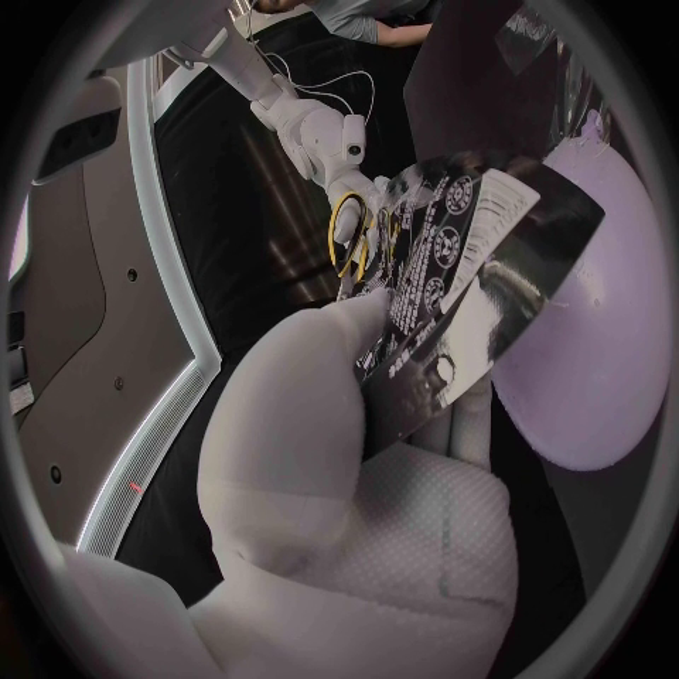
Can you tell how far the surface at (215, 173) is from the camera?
Around 0.945 m.
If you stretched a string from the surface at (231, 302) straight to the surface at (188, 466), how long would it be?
Around 0.947 m.
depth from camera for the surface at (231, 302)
Around 1.306 m.
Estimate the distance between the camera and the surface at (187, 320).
Around 1.162 m.
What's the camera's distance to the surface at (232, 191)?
Around 1.009 m.
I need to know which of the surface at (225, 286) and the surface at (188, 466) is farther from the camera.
The surface at (225, 286).
